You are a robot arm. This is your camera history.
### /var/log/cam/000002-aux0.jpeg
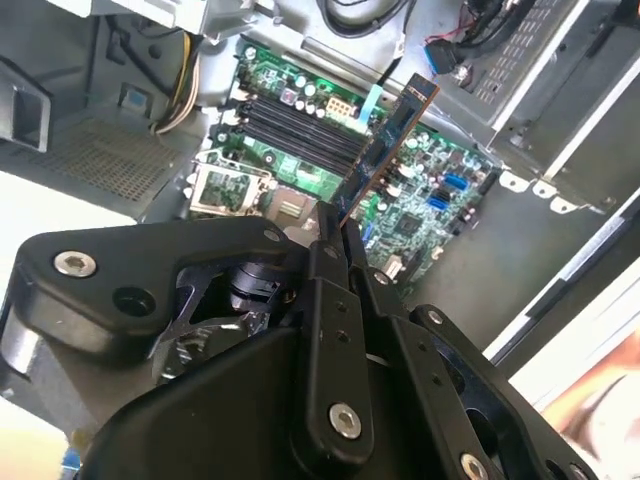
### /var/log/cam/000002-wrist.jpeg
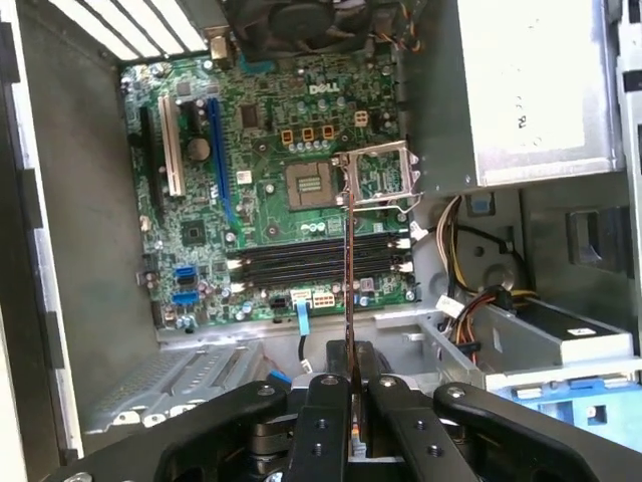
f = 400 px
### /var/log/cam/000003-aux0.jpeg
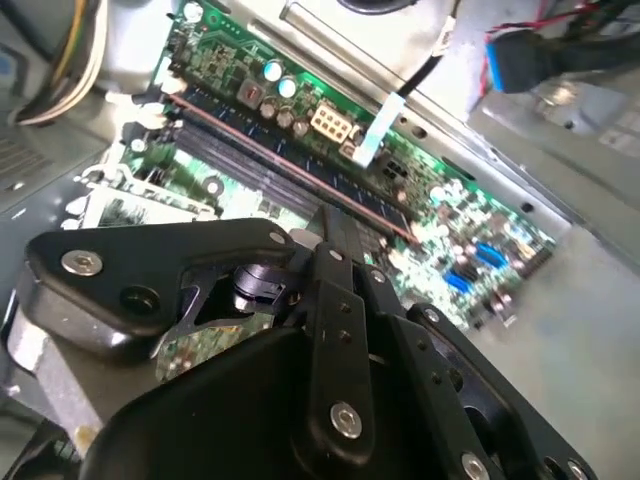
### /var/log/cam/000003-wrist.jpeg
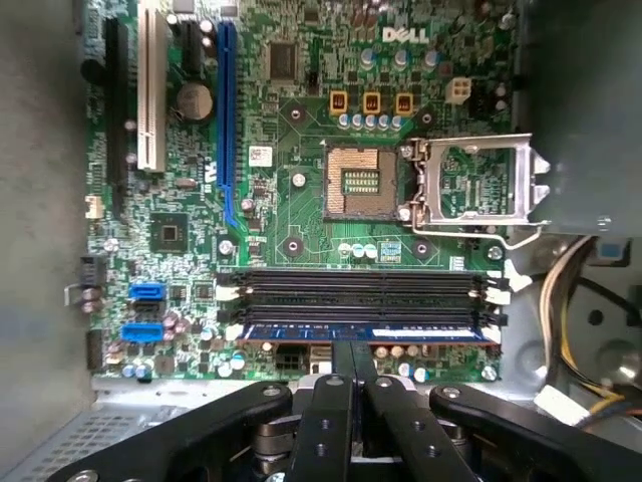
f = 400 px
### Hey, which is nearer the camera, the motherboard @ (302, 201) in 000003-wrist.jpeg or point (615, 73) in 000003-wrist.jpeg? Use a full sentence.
Between the motherboard @ (302, 201) in 000003-wrist.jpeg and point (615, 73) in 000003-wrist.jpeg, the lens is nearest to point (615, 73) in 000003-wrist.jpeg.

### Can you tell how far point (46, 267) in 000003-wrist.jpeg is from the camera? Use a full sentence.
Relative to the camera, point (46, 267) in 000003-wrist.jpeg sits at a depth of 7.8 inches.

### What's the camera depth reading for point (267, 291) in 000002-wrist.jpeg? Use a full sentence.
The distance between the lens and point (267, 291) in 000002-wrist.jpeg is 14.4 inches.

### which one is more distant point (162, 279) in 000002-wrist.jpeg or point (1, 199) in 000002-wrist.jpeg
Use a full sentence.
In terms of distance to the camera, between point (162, 279) in 000002-wrist.jpeg and point (1, 199) in 000002-wrist.jpeg the larger belongs to point (162, 279) in 000002-wrist.jpeg.

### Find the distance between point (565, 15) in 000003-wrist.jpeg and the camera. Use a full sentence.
The camera is separated from point (565, 15) in 000003-wrist.jpeg by 7.7 inches.

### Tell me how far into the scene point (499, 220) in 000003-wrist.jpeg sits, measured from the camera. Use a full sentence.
Point (499, 220) in 000003-wrist.jpeg lies at roughly 8.2 inches from the camera.

